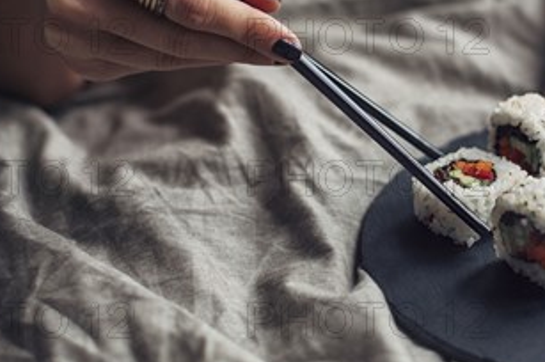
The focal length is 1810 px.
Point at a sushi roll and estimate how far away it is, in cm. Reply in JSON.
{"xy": [467, 188], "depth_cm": 80.4}
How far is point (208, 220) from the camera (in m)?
0.82
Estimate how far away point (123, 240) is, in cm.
79.8
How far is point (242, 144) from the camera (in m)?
0.85
